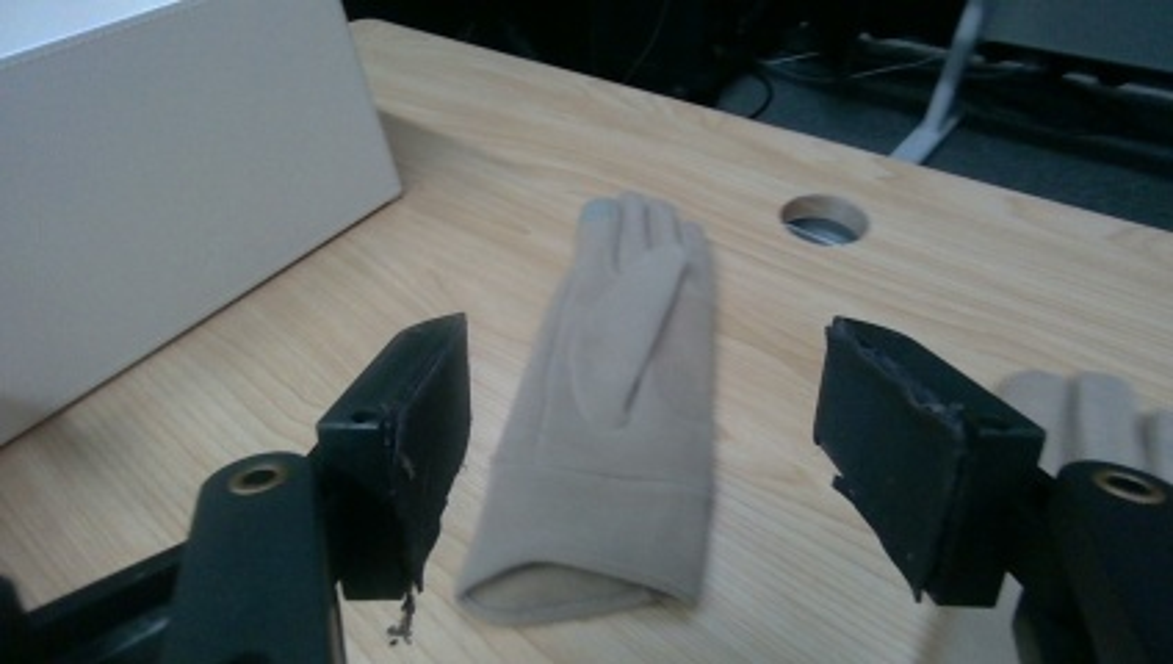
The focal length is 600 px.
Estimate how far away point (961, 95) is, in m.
1.65
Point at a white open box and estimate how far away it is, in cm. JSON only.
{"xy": [167, 178], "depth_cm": 28.3}
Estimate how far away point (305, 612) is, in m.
0.05
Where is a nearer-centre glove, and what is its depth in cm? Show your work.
Pixel: (623, 402)
Opposite edges: (515, 394), (713, 454)
Size in pixels = √((713 - 515)² + (454 - 394)²) = 207 px
Real size ≈ 9.3 cm
Depth = focal length · real size / size in pixels = 600 · 9.3 / 207 = 27.0 cm
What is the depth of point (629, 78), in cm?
160.3
